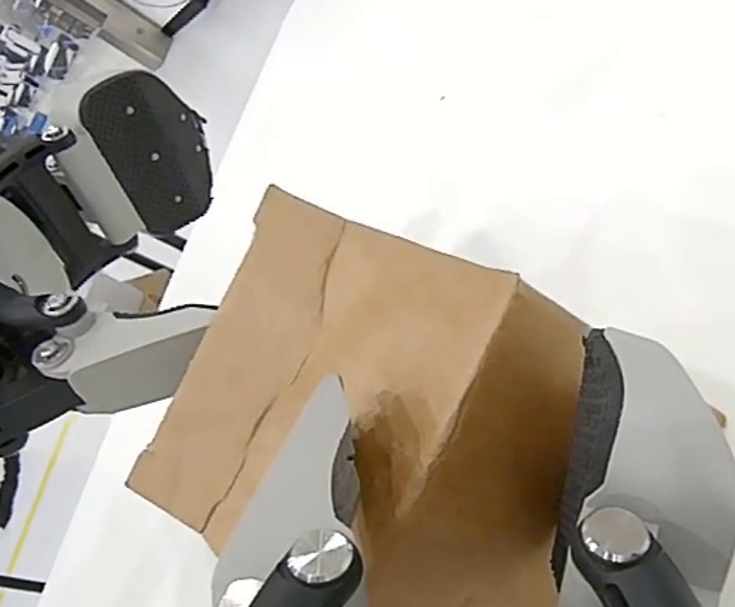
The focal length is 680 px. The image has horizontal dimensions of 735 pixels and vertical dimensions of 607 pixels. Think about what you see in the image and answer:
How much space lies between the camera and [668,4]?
23.2 cm

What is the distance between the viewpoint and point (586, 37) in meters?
0.26

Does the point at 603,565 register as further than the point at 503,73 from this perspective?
No

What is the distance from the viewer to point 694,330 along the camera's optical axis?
0.555 feet

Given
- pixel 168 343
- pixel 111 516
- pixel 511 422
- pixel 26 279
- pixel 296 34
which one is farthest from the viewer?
pixel 296 34

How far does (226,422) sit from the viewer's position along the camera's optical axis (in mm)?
155

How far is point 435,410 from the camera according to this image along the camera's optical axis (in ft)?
0.39

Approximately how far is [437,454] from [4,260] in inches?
6.54

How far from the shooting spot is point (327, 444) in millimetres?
111

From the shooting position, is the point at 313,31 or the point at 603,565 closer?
the point at 603,565

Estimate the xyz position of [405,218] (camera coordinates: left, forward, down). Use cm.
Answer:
(-1.4, 31.4, -3.6)

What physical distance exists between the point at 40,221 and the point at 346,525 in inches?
7.31

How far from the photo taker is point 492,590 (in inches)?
4.76

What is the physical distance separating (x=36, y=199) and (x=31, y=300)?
67mm

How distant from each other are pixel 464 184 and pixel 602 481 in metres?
0.21

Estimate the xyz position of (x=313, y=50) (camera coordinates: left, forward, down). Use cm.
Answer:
(4.0, 51.0, -17.2)

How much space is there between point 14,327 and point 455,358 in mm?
125

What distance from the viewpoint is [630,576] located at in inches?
2.97

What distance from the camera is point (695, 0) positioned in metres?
0.22

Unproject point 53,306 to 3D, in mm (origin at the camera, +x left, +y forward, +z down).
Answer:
(78, 186, 2)

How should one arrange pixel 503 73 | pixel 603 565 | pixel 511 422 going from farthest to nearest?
1. pixel 503 73
2. pixel 511 422
3. pixel 603 565

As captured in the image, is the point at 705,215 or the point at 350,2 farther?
the point at 350,2

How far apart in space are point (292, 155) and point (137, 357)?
29.8cm
